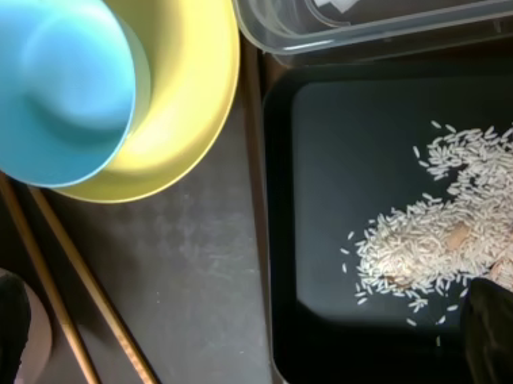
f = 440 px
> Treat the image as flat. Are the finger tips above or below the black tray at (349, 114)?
below
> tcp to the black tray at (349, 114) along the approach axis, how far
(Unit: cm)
16.9 centimetres
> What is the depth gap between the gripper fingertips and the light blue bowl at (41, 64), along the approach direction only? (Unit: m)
0.219 metres
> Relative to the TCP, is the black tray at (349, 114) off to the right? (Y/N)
Y
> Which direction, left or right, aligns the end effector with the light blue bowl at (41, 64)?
left
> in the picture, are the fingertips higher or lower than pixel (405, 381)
higher
